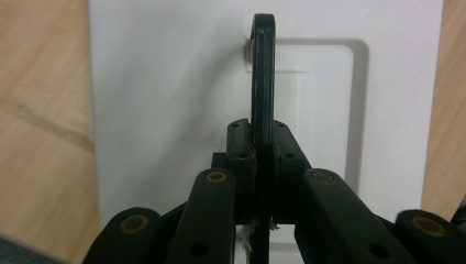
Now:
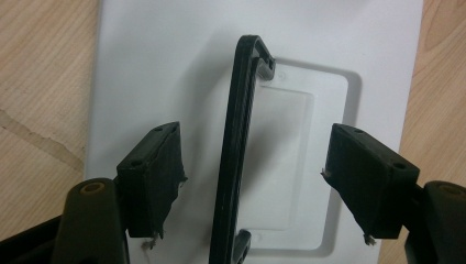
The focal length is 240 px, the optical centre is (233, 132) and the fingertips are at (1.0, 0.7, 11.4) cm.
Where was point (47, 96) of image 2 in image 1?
[66, 93]
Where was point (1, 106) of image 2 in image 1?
[27, 106]
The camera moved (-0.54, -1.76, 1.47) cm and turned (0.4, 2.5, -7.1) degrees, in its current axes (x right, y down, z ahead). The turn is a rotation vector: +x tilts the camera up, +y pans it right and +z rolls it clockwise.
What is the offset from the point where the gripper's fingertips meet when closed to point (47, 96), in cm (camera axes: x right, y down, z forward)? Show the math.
Match in image 1: (66, 93)
Lens distortion: small
Corrected for the turn = (66, 93) rotated by (-0.4, -2.5, 7.1) degrees = (57, 72)
Shift in y = 72 - 96 = -24 px
Pixels from centre = 72 - 132 = -60 px
Depth = (focal length · move down - pixels from centre · move ahead) / shift = (240 · (-1.76) - (-60) · 1.47) / (-24) = (-422.4 - (-88.2)) / (-24) = -334.2 / (-24) = 13.9 cm
Right of the camera = (x - centre x) · depth / focal length = (47 - 233) · 13.9 / 240 = -10.8 cm
Down from the camera = (y - centre y) · depth / focal length = (96 - 132) · 13.9 / 240 = -2.1 cm
From the fingertips = (right, down, depth) - fingertips = (-10.8, -2.1, 13.9) - (1.0, 0.7, 11.4) = (-11.8, -2.8, 2.5) cm
Would closing now pinch that exact spot? no
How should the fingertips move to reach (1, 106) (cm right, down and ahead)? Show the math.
Match in image 1: (27, 106)
Lens distortion: small
Corrected for the turn = (27, 106) rotated by (-0.4, -2.5, 7.1) degrees = (13, 80)
Shift in y = 80 - 106 = -26 px
Pixels from centre = 80 - 132 = -52 px
Depth = (focal length · move down - pixels from centre · move ahead) / shift = (240 · (-1.76) - (-52) · 1.47) / (-26) = (-422.4 - (-76.44)) / (-26) = -345.96 / (-26) = 13.3 cm
Right of the camera ≈ -13.0 cm
Down from the camera ≈ -1.5 cm
From the fingertips = (right, down, depth) - fingertips = (-13.0, -1.5, 13.3) - (1.0, 0.7, 11.4) = (-14.0, -2.2, 1.9) cm
Would closing now pinch that exact spot? no
